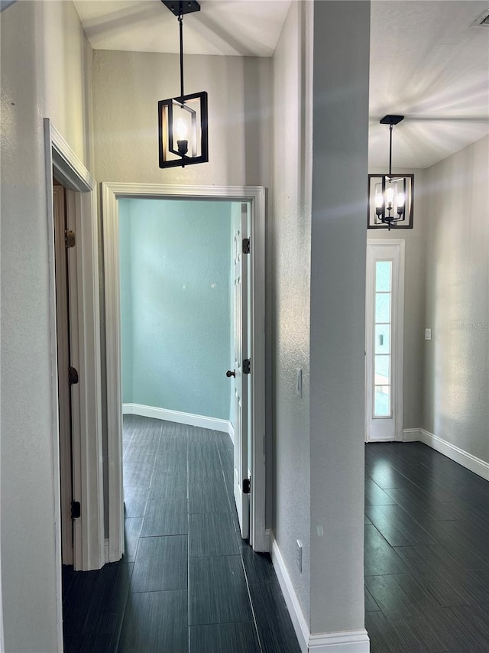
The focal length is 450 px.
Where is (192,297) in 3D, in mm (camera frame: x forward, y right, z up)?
(5574, -637, 354)

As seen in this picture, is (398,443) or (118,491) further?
(398,443)

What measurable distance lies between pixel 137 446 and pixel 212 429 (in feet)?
3.22

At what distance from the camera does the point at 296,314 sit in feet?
6.63

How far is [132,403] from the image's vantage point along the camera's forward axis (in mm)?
6215

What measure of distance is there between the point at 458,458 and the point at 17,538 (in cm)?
399

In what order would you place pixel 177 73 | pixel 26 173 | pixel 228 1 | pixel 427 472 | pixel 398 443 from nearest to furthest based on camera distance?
pixel 26 173 → pixel 228 1 → pixel 177 73 → pixel 427 472 → pixel 398 443

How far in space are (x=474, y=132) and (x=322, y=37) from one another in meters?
2.65

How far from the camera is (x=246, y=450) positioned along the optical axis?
284 cm

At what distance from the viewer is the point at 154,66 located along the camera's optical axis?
250 cm

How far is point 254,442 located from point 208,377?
2.88 metres

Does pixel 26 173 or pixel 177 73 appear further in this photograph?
pixel 177 73

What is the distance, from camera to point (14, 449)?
1344mm

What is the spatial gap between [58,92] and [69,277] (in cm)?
90

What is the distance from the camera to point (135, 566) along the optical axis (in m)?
2.51

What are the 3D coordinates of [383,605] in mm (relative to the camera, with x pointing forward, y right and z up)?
(2217, 681, -1368)

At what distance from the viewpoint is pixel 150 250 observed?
5980 mm

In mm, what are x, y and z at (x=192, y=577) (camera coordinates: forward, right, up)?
(2414, -280, -1342)

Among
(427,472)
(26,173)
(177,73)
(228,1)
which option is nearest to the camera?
(26,173)

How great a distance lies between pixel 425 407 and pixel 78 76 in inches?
172

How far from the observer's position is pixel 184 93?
8.29 feet

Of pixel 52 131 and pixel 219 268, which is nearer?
pixel 52 131

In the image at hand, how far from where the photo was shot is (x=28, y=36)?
1497 mm
